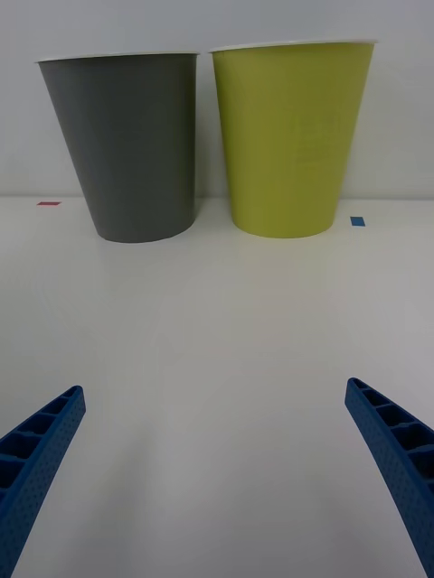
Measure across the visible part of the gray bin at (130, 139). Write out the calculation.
Real size ≈ 22.7 cm
Edge pixels: (117, 55), (127, 242)
Size in the image = √((127 - 117)² + (242 - 55)²) = 187 px
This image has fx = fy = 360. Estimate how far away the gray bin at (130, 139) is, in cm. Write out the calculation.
Distance = focal length · real size / size in the image = 360 · 22.7 / 187 = 43.7 cm
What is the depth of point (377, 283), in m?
0.393
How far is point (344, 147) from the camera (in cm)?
45.1
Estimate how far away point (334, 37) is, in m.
0.492
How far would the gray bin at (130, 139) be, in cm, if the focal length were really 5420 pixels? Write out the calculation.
Distance = focal length · real size / size in the image = 5420 · 22.7 / 187 = 657.9 cm
